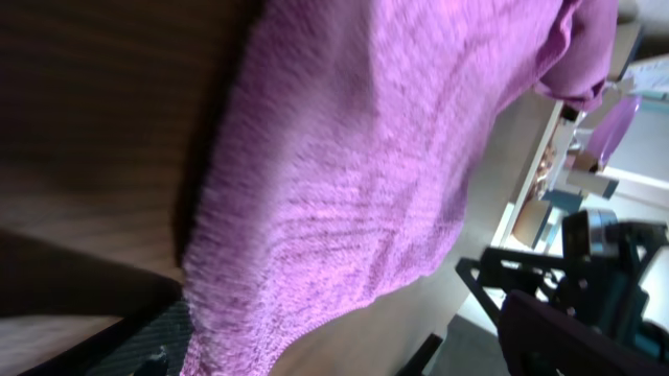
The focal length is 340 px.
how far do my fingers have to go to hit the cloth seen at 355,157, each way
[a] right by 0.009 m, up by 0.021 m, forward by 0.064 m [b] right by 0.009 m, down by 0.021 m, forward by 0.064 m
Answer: [a] right by 0.009 m, up by 0.021 m, forward by 0.064 m
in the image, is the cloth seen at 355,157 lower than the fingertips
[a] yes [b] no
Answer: [b] no
